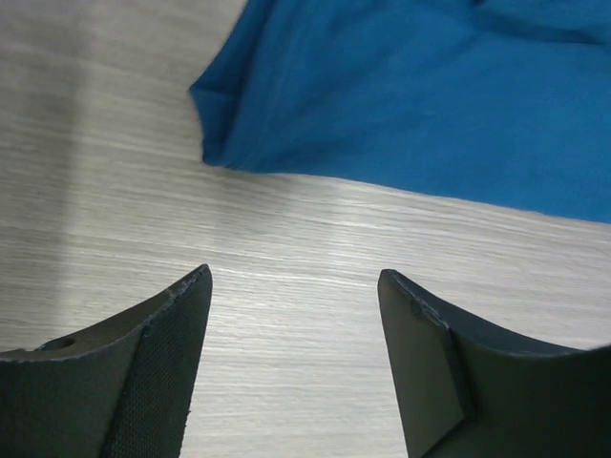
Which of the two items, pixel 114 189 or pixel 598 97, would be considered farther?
pixel 598 97

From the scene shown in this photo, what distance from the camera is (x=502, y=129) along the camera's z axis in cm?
21.1

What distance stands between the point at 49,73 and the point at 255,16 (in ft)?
0.292

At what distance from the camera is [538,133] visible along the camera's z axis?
0.218m

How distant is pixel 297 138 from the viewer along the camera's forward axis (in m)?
0.184

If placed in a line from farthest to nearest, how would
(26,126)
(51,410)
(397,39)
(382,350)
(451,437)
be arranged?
1. (382,350)
2. (397,39)
3. (26,126)
4. (451,437)
5. (51,410)

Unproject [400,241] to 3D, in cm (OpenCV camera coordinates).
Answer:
(5.6, 0.6, 22.4)

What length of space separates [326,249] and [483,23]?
142 millimetres

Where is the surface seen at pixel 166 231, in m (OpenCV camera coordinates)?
(-0.070, 0.000, 0.187)

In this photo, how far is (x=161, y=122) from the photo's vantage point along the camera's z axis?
6.67 inches

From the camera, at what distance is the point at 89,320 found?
19.3 centimetres

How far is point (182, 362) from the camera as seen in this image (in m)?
0.111

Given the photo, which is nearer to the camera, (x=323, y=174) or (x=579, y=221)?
(x=323, y=174)

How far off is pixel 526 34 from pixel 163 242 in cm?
21.8

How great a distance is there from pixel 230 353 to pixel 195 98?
0.143m

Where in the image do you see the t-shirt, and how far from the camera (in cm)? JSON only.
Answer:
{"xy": [410, 95], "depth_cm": 19.0}

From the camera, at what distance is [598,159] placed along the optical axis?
237mm

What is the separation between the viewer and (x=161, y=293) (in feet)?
0.372
